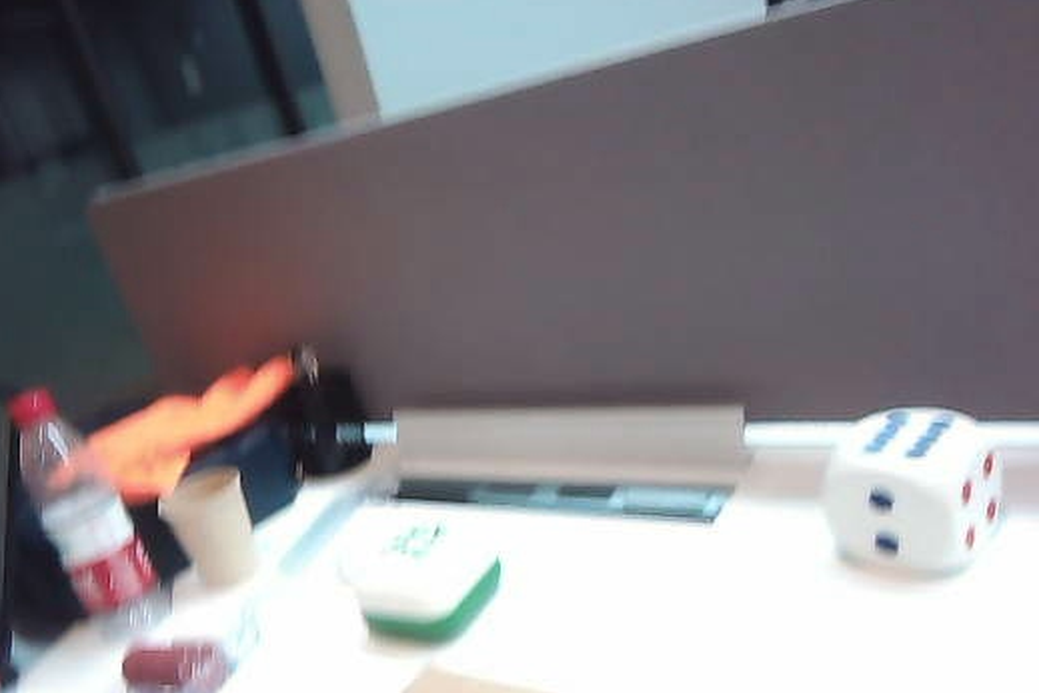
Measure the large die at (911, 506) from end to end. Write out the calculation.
True span ~ 10.6 cm
Endpoints: (911, 409), (911, 569)
Span in the image = 569 - 409 = 160 px
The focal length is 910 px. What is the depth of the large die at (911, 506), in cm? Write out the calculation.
Distance from the camera = focal length * true span / span in the image = 910 * 10.6 / 160 = 60.3 cm
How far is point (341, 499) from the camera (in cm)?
93.8
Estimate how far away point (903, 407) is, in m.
0.70
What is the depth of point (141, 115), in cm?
349.9
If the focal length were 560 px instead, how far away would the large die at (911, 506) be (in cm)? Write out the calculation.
Distance from the camera = focal length * true span / span in the image = 560 * 10.6 / 160 = 37.1 cm
